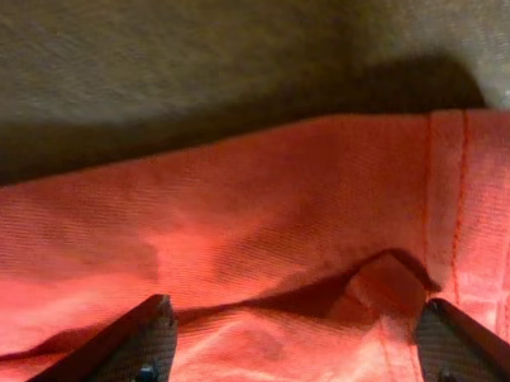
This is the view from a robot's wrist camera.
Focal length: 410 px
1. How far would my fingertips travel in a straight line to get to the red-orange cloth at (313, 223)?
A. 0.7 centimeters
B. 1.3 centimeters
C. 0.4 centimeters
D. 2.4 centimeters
D
